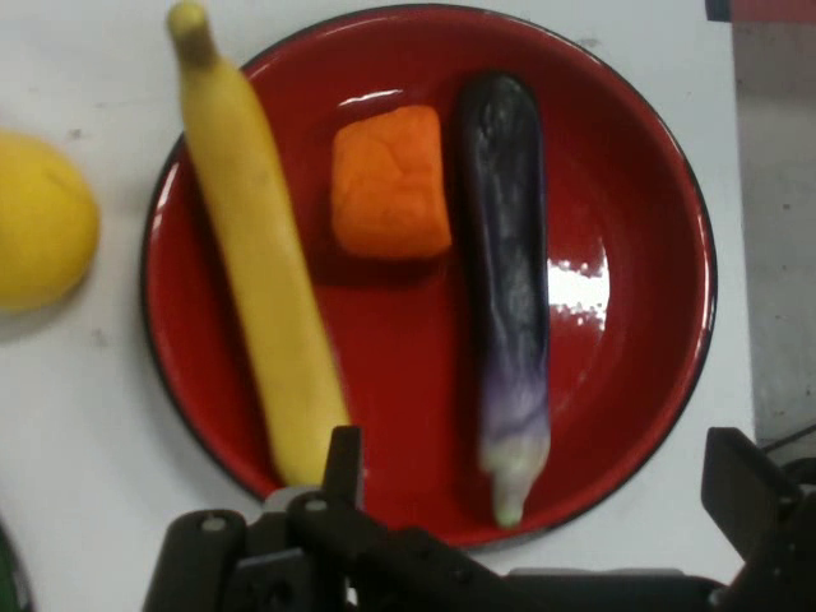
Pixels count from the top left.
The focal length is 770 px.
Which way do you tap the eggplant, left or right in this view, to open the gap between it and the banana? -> Right
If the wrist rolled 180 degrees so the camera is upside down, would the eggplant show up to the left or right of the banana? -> Left
